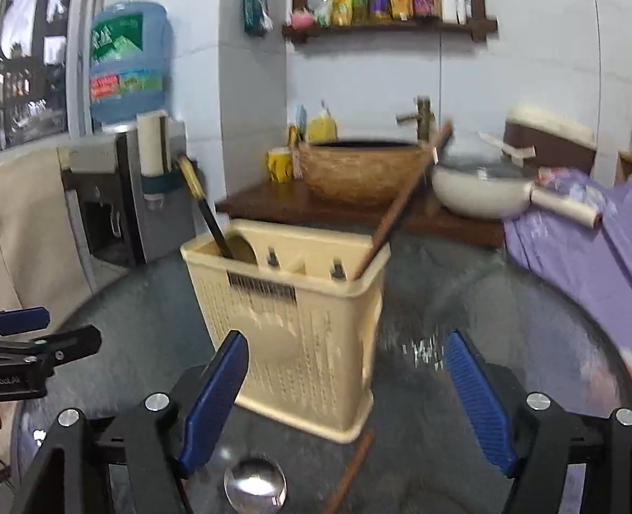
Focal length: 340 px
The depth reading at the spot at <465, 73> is 36.5 inches.
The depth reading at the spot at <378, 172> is 31.0 inches.
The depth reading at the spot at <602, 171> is 32.8 inches.
